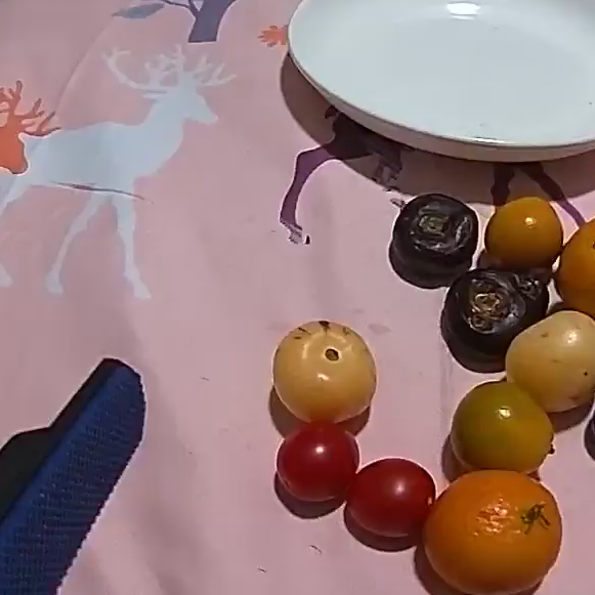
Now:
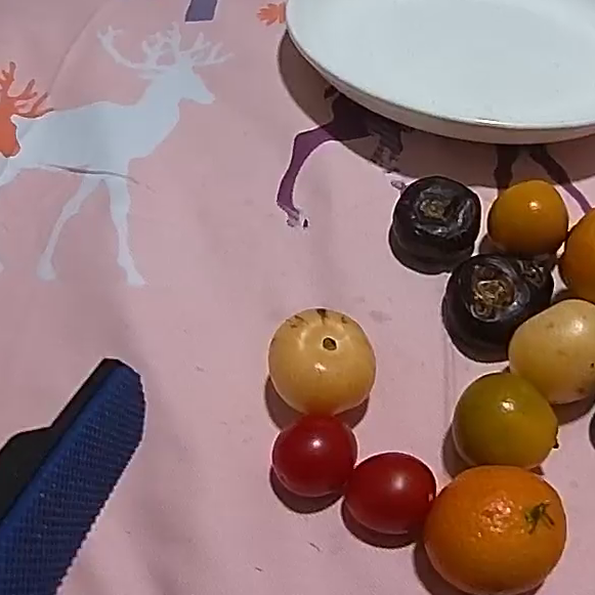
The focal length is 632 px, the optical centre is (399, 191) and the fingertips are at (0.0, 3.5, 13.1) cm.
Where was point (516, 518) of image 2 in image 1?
[512, 518]
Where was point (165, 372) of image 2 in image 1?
[170, 382]
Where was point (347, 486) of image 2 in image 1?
[349, 491]
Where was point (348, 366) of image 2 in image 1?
[350, 375]
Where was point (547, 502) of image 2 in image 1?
[542, 503]
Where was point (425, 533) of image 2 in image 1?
[424, 535]
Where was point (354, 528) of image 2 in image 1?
[356, 532]
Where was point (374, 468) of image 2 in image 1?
[375, 473]
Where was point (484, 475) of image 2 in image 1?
[482, 479]
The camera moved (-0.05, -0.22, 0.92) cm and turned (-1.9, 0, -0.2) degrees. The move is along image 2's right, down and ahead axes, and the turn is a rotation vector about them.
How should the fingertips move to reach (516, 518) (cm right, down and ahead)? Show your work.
Match in image 1: (512, 518)
Lens distortion: large, but it has little effect on this depth
Without the rotation = (512, 518) rotated by (1.9, 0, 0.2) degrees = (509, 492)
Parallax in y = 492 − 518 = -26 px
Pixels from centre = 492 − 191 = 301 px
Depth = (focal length × move down − pixels from centre × move ahead) / parallax = (632 × (-0.22) − 301 × 0.92) / (-26) = (-139.04 − 276.92) / (-26) = -415.96 / (-26) = 16.0 cm
Right of the camera ≈ 3.3 cm
Down from the camera ≈ 9.3 cm
Offset = (right, down, depth) − fingertips = (3.3, 9.3, 16.0) − (0.0, 3.5, 13.1) = (3.3, 5.8, 2.9) cm
If I closed now, would that point be between the fingertips? no
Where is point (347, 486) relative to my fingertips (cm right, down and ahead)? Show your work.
Match in image 1: (349, 491)
Lens distortion: large, but it has little effect on this depth
Without the rotation = (349, 491) rotated by (1.9, 0, 0.2) degrees = (349, 466)
Parallax in y = 466 − 486 = -20 px
Pixels from centre = 466 − 191 = 275 px
Depth = (focal length × move down − pixels from centre × move ahead) / parallax = (632 × (-0.22) − 275 × 0.92) / (-20) = (-139.04 − 253) / (-20) = -392.04 / (-20) = 19.6 cm
Right of the camera ≈ -1.8 cm
Down from the camera ≈ 10.0 cm
Offset = (right, down, depth) − fingertips = (-1.8, 10.0, 19.6) − (0.0, 3.5, 13.1) = (-1.8, 6.5, 6.5) cm
If I closed now, would that point be between the fingertips? no
